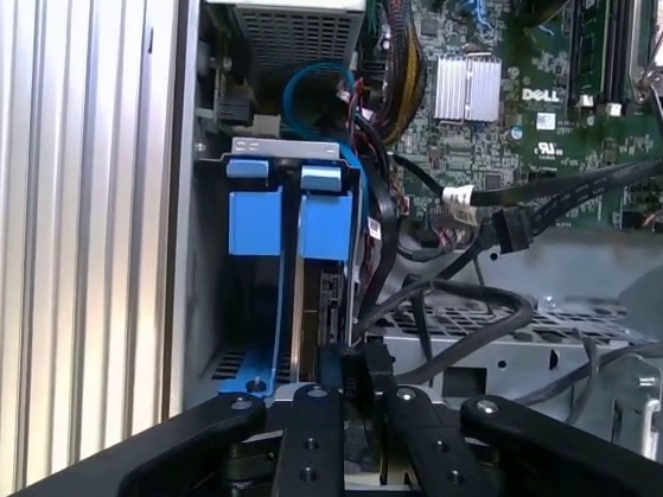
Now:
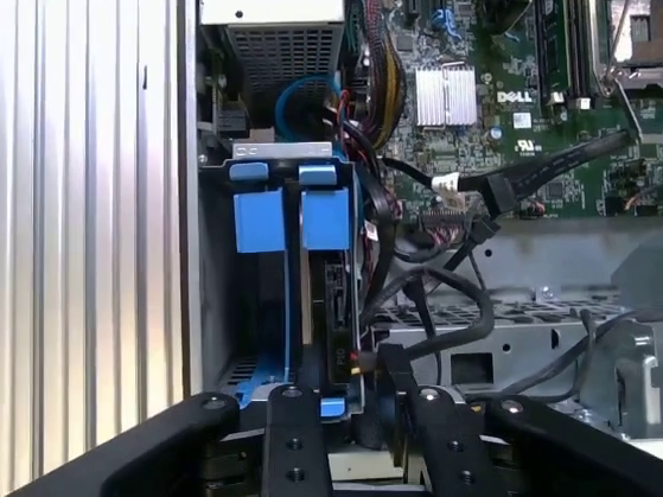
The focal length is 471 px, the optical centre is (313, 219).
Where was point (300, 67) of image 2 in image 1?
[314, 51]
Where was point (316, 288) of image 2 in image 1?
[308, 297]
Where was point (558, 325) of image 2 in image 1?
[558, 346]
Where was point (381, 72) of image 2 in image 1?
[400, 63]
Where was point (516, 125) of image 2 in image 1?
[539, 125]
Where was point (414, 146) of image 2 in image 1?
[428, 139]
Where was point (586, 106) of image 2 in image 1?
[616, 112]
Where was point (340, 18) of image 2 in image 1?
[361, 4]
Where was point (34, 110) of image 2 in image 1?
[33, 68]
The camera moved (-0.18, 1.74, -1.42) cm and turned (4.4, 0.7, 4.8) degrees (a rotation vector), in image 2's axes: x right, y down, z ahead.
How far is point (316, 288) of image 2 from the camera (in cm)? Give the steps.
Match in image 1: (308, 297)
Lens distortion: small
Corrected for the turn = (308, 297) rotated by (-4.4, -0.7, -4.8) degrees = (310, 335)
Disparity in y = 335 − 288 = 47 px
Pixels from centre = 335 − 219 = 116 px
Depth = (focal length × move down − pixels from centre × move ahead) / disparity = (471 × 1.74 − 116 × (-1.42)) / 47 = (819.54 − (-164.72)) / 47 = 984.26 / 47 = 20.9 cm
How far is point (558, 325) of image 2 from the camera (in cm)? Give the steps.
Match in image 1: (558, 346)
Lens distortion: small
Corrected for the turn = (558, 346) rotated by (-4.4, -0.7, -4.8) degrees = (568, 363)
Disparity in y = 363 − 325 = 38 px
Pixels from centre = 363 − 219 = 144 px
Depth = (focal length × move down − pixels from centre × move ahead) / disparity = (471 × 1.74 − 144 × (-1.42)) / 38 = (819.54 − (-204.48)) / 38 = 1024.02 / 38 = 26.9 cm
